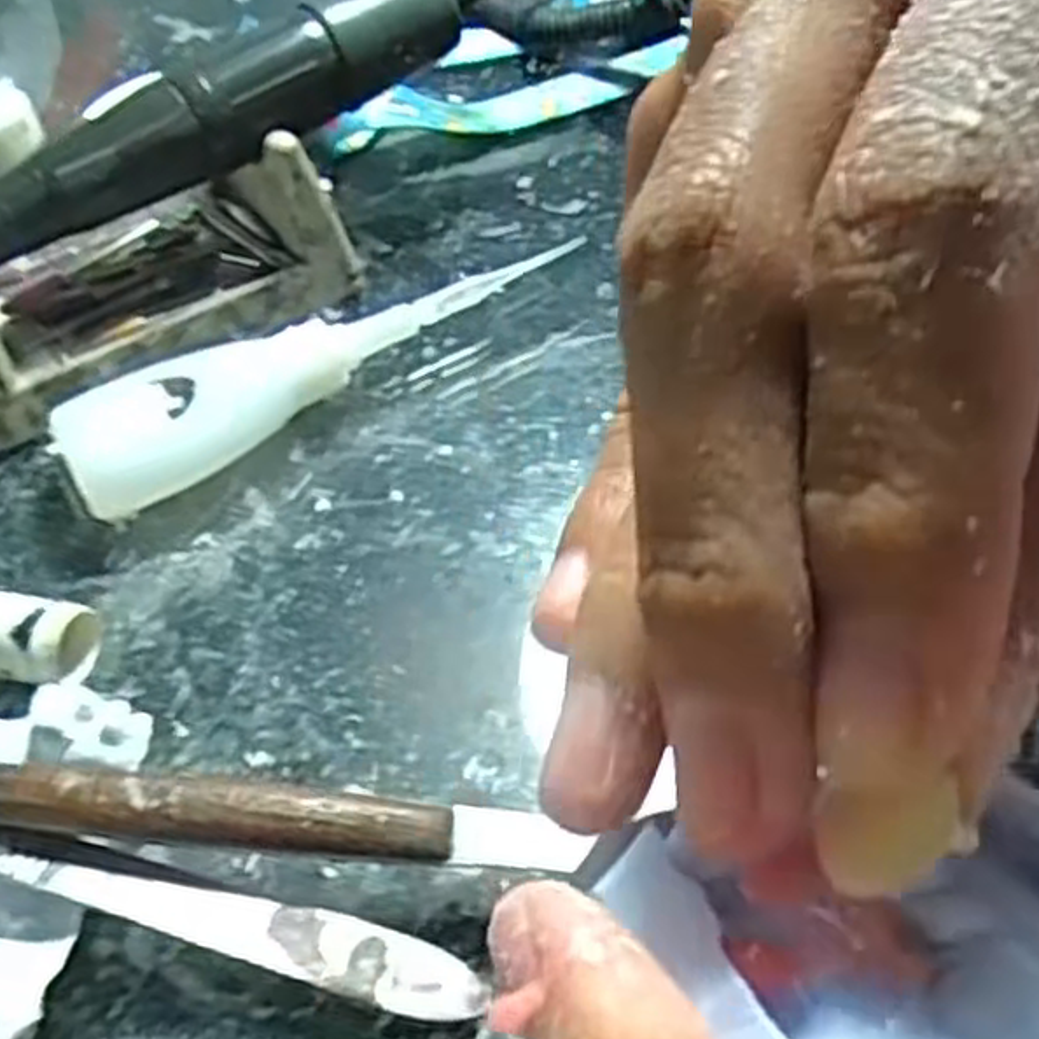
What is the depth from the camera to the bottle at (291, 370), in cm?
27.4
